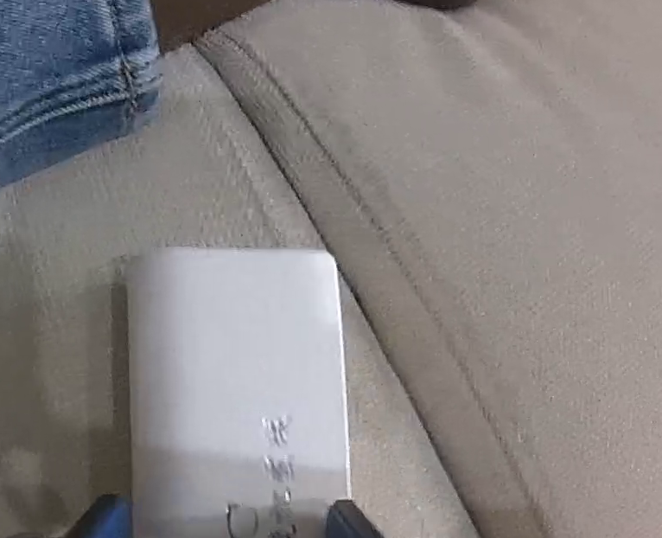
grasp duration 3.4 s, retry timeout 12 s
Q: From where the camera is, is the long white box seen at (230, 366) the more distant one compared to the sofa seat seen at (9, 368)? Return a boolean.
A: False
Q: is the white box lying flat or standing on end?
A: lying flat
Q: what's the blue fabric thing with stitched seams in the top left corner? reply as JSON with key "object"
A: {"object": "denim jeans"}
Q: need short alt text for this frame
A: Gripper over a white box on a beige sofa
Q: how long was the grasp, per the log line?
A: 3.4 s
